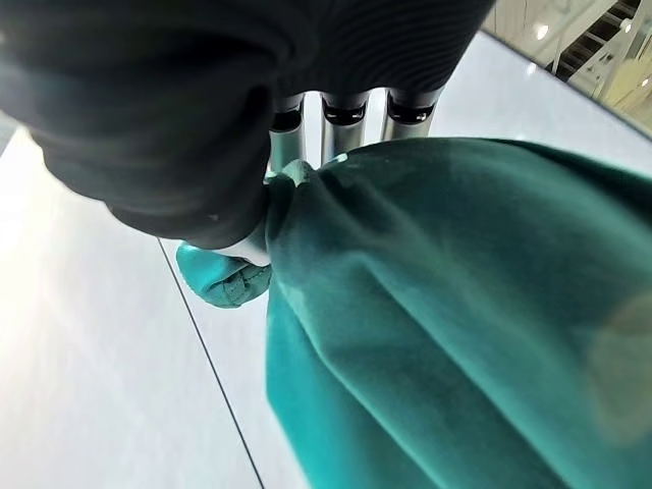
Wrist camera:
1. What is the depth value of pixel (564, 114)?
(A) 40.8 centimeters
(B) 67.7 centimeters
(C) 112.5 centimeters
(D) 24.5 centimeters
(A)
2. what is distance of pixel (490, 140) to the camera
(A) 15.9 centimeters
(B) 9.5 centimeters
(C) 26.7 centimeters
(B)
3. What's the distance from my viewpoint to pixel (256, 247)?
(A) 9.8 centimeters
(B) 3.1 centimeters
(C) 5.5 centimeters
(A)
4. How far does pixel (186, 211) lie from the point of view of this shot?
(A) 1.8 centimeters
(B) 7.0 centimeters
(C) 0.9 centimeters
(D) 3.5 centimeters
(B)
5. Could you estimate how much farther pixel (280, 208) is from the camera than pixel (177, 216)?
2.3 centimeters.
6. Depth of pixel (234, 421) from the viewer?
(A) 55.6 centimeters
(B) 105.3 centimeters
(A)
